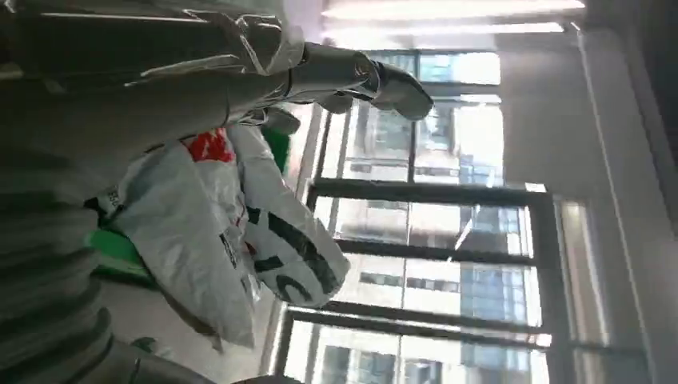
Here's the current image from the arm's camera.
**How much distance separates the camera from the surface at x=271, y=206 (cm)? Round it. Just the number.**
39

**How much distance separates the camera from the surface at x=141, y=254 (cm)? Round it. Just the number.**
27

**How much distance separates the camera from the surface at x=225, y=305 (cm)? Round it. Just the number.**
29

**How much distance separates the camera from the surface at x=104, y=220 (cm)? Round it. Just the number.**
27

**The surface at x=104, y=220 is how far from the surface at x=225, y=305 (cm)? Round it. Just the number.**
12

